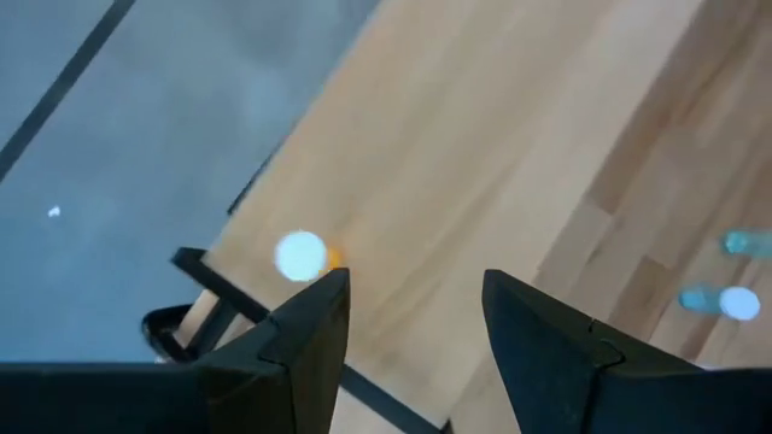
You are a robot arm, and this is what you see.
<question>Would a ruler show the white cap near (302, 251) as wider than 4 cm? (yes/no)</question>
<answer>No.</answer>
